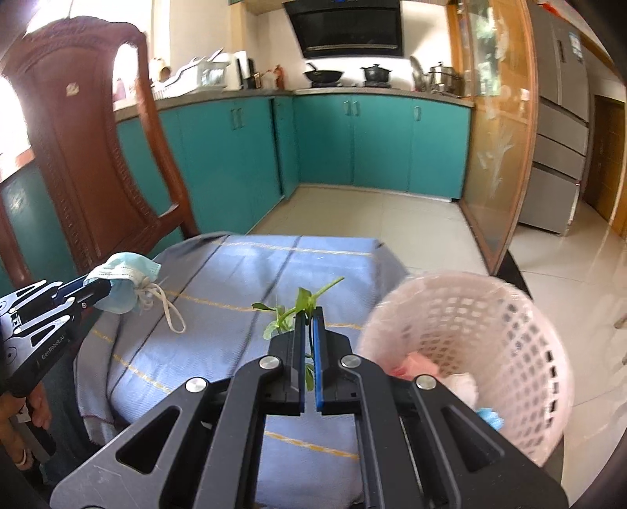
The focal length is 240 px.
**What's the depth to pixel x=211, y=120 in cm?**
81.5 centimetres

**Estimate the camera's range to pixel x=357, y=172. Measure in cm.**
167.1 centimetres

**Check whether pixel x=342, y=223 lies at a greater depth than pixel x=208, y=150. Write 1 for yes and 0 for no.**
1

